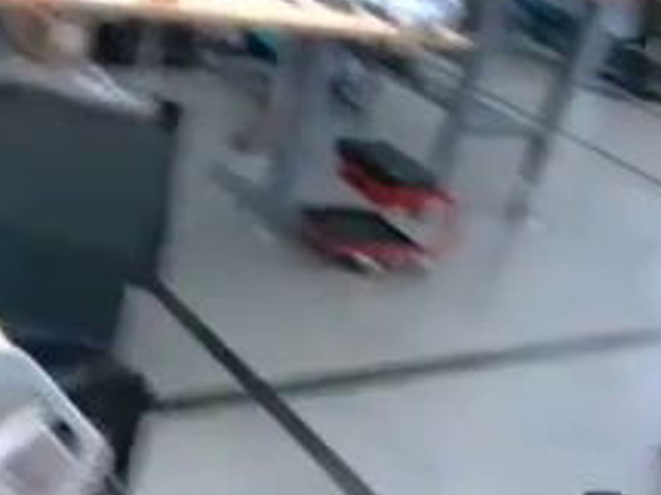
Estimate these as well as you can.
Input: Pixel [256, 401] is how far from the camera?
Output: 2.5 metres
Input: pixel [19, 90] vs pixel [201, 4], which is further away
Output: pixel [201, 4]
Input: Quick one: pixel [622, 106] nearer the lens than pixel [29, 115]?
Output: no
